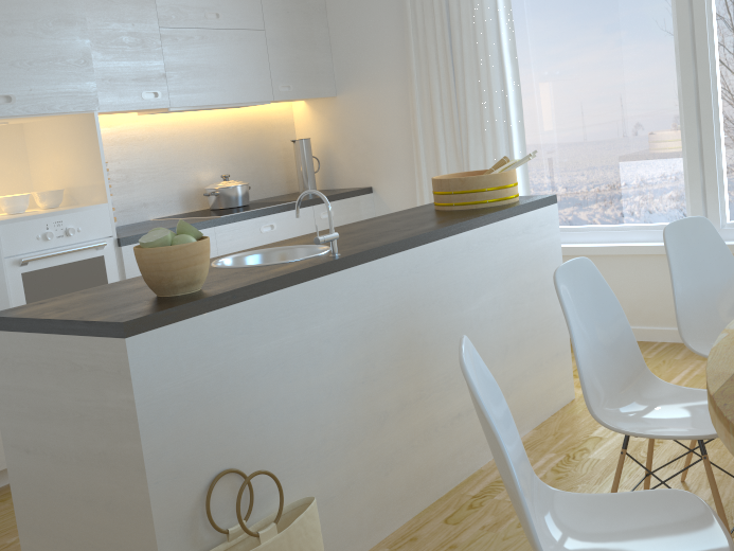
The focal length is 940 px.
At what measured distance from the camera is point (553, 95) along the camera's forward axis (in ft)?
17.3

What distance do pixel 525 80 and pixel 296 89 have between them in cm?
142

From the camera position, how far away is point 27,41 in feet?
13.4

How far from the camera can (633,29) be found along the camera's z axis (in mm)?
4905

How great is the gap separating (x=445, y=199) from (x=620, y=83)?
1.62 metres

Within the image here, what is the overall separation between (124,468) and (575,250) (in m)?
3.39

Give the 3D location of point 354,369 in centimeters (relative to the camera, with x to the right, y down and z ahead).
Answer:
(-4, 30, 300)

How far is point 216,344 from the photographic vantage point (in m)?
2.52

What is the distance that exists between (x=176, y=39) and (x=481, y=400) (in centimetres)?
378

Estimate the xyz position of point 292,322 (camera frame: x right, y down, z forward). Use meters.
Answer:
(-0.21, 0.14, 2.76)

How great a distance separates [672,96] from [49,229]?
3.17m

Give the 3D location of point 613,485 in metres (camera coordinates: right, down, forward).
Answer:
(0.68, 0.58, 2.58)

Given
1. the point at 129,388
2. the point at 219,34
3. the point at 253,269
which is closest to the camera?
the point at 129,388

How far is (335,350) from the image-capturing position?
2919 mm

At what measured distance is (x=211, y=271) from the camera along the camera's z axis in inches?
117

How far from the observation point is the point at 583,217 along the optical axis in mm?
5304

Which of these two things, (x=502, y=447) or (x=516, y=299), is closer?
(x=502, y=447)

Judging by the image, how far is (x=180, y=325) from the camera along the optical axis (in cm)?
243

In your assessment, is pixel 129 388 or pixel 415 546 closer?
pixel 129 388

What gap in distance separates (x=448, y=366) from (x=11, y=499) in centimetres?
191

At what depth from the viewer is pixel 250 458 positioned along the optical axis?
2629 millimetres

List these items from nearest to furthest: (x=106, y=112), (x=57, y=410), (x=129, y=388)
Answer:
(x=129, y=388) < (x=57, y=410) < (x=106, y=112)

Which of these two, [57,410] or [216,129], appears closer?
[57,410]
